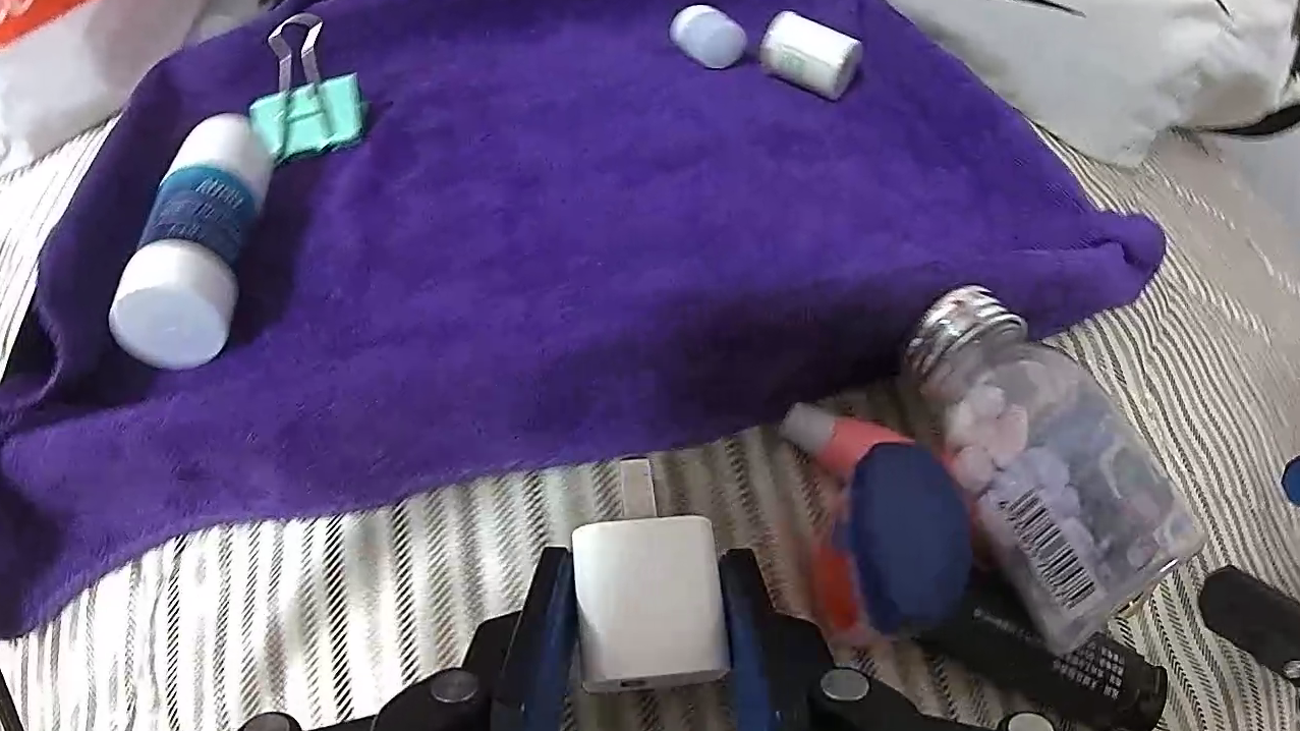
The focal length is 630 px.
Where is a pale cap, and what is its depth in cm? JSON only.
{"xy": [707, 37], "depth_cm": 21.8}
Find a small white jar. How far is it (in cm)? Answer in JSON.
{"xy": [808, 53], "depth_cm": 21.1}
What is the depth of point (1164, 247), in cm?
15.7
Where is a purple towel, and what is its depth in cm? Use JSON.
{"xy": [552, 232], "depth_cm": 17.3}
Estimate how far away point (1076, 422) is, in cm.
10.4
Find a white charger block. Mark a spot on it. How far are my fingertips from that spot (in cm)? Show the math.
Where the fingertips would meet: pixel (645, 571), depth: about 13.1 cm
White charger block: pixel (648, 602), depth: about 10.1 cm
Ahead = object depth - fingertip depth = 10.1 - 13.1 = -3.0 cm
Right of the fingertips: about 0.1 cm
Down from the fingertips: about -0.3 cm
Distance = sqrt(ahead^2 + right^2 + down^2) = sqrt((-3.0)^2 + 0.1^2 + (-0.3)^2) = 3.0 cm
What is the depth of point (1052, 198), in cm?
16.8
